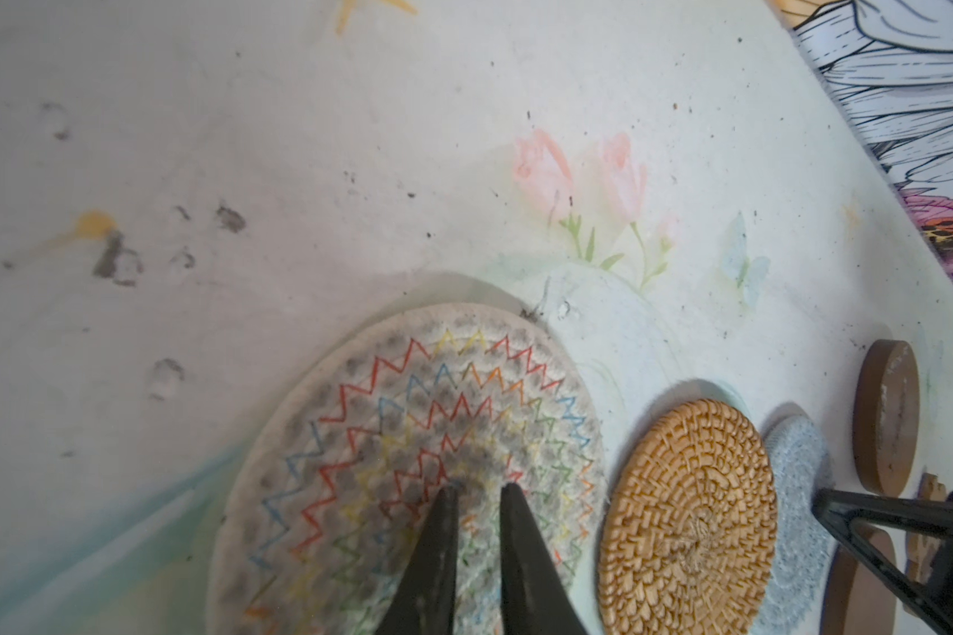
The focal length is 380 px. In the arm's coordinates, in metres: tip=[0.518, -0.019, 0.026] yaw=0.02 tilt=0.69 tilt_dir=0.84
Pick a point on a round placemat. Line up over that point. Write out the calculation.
Round placemat: at (451, 396)
Spot straight below the gripper: (466, 501)
Gap right in the image ≈ -0.004 m
Gap up in the image ≈ 0.027 m
Image right, in the arm's axes = (cos(yaw), sin(yaw)) = (cos(0.02), sin(0.02)) = (1.000, 0.020)
Image up, in the arm's axes = (-sin(yaw), cos(yaw)) = (-0.020, 1.000)
Move = gap right * image right + gap up * image up = -0.004 * (1.000, 0.020) + 0.027 * (-0.020, 1.000) = (-0.005, 0.027) m
Goal = tip + move = (0.518, -0.019) + (-0.005, 0.027) = (0.513, 0.008) m
Distance to move = sqrt((-0.005)^2 + 0.027^2) = 0.027 m
Lined up before moving (within 0.02 m)? 0.027 >= 0.02, so no
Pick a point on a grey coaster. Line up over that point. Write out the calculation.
Grey coaster: at (794, 443)
Spot straight below the gripper: (466, 501)
Gap right in the image ≈ 0.201 m
Gap up in the image ≈ -0.022 m, ignoring height (the point only appears above the landing spot because of the viewpoint)
Image right, in the arm's axes = (cos(yaw), sin(yaw)) = (cos(0.02), sin(0.02)) = (1.000, 0.020)
Image up, in the arm's axes = (-sin(yaw), cos(yaw)) = (-0.020, 1.000)
Move = gap right * image right + gap up * image up = 0.201 * (1.000, 0.020) + (-0.022) * (-0.020, 1.000) = (0.201, -0.018) m
Goal = tip + move = (0.518, -0.019) + (0.201, -0.018) = (0.719, -0.037) m
Distance to move = sqrt(0.201^2 + (-0.018)^2) = 0.202 m
Lined up before moving (within 0.02 m)? 0.202 >= 0.02, so no
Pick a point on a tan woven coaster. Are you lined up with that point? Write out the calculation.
Tan woven coaster: at (686, 553)
Spot straight below the gripper: (466, 501)
Gap right in the image ≈ 0.101 m
Gap up in the image ≈ -0.045 m
Image right, in the arm's axes = (cos(yaw), sin(yaw)) = (cos(0.02), sin(0.02)) = (1.000, 0.020)
Image up, in the arm's axes = (-sin(yaw), cos(yaw)) = (-0.020, 1.000)
Move = gap right * image right + gap up * image up = 0.101 * (1.000, 0.020) + (-0.045) * (-0.020, 1.000) = (0.102, -0.043) m
Goal = tip + move = (0.518, -0.019) + (0.102, -0.043) = (0.620, -0.062) m
Distance to move = sqrt(0.102^2 + (-0.043)^2) = 0.111 m
Lined up (within 0.02 m)? 0.111 >= 0.02, so no
